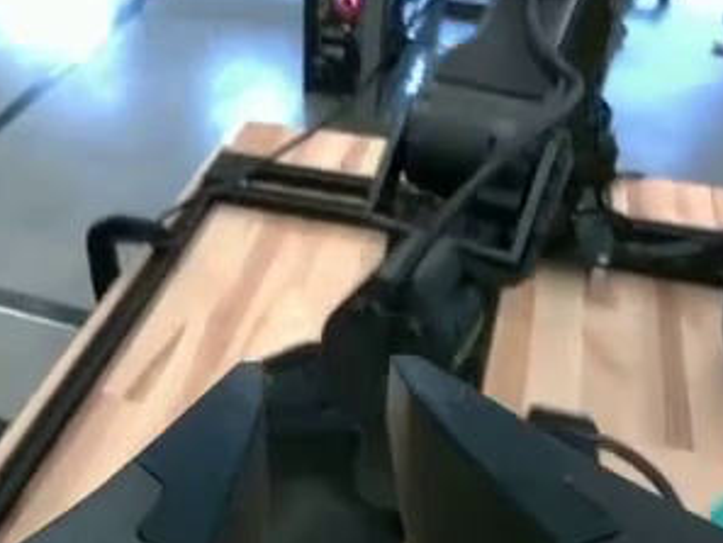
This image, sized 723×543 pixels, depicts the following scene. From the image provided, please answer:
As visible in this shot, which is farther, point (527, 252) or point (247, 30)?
point (247, 30)

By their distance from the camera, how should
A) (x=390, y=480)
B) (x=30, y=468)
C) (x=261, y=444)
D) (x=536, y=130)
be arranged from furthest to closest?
(x=30, y=468)
(x=390, y=480)
(x=536, y=130)
(x=261, y=444)

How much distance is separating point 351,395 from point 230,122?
8.436 feet

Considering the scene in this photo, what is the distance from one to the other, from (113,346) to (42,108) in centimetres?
245.7

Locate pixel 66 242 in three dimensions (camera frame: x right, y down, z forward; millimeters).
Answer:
(-867, -85, 2226)

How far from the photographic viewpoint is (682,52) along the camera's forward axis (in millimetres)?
3318

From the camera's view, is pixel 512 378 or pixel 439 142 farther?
pixel 512 378

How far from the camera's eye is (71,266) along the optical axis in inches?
84.07

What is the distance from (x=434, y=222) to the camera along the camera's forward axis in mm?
357

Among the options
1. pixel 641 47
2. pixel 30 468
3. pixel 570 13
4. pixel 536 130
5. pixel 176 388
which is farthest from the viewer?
pixel 641 47

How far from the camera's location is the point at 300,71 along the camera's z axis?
3158 mm

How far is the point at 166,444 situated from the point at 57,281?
2168 mm

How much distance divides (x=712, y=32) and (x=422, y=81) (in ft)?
11.418

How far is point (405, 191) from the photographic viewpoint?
0.389m

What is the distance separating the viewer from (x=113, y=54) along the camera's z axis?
3.232 metres

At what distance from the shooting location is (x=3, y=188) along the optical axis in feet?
7.966

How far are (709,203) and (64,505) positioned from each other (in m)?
0.756

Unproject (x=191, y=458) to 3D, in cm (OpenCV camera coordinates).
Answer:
(-1.6, 1.8, 7.3)

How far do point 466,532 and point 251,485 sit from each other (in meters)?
0.022

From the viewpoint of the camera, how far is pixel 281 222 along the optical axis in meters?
0.873

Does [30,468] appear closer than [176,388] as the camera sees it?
Yes

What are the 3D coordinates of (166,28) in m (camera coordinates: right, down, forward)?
(-0.881, -1.099, 3.451)

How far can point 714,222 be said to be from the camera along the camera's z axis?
2.990 feet
